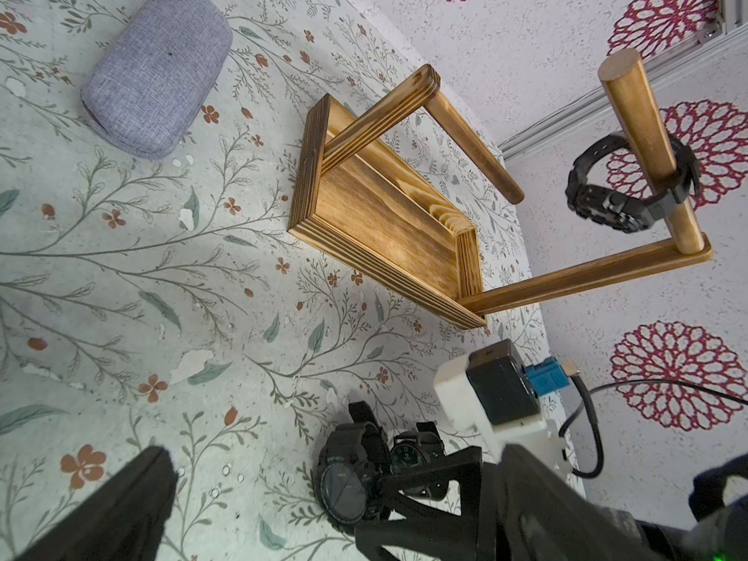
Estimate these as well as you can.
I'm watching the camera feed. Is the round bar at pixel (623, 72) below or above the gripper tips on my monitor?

above

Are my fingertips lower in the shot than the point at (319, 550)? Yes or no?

no

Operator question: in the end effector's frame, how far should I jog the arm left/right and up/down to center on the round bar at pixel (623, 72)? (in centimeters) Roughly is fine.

15 to the right, then 9 up

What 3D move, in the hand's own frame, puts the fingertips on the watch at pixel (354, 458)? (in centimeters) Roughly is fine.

1 to the right, then 14 down, then 11 forward

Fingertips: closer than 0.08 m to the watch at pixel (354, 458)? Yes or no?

no

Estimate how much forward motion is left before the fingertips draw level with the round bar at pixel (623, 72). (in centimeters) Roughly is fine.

15

